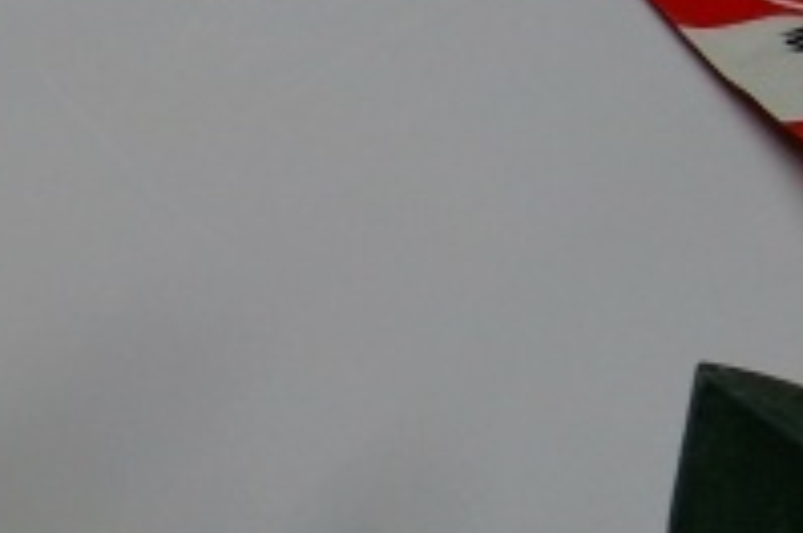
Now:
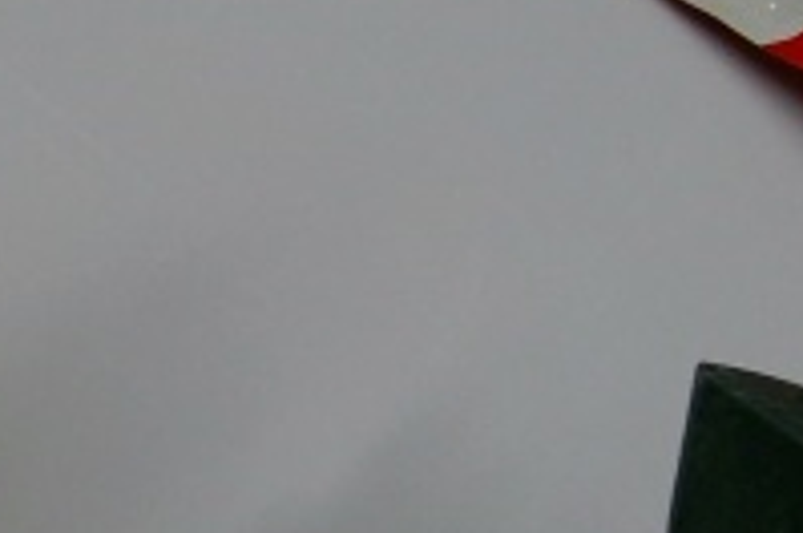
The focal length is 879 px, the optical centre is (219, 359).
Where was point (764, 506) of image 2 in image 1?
on the gripper
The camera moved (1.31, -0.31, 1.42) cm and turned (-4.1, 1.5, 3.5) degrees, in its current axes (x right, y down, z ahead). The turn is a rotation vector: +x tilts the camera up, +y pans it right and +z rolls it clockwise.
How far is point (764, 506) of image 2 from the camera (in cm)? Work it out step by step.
Match in image 1: it moves with the camera, so can't triangulate
Estimated depth ≈ 8.3 cm
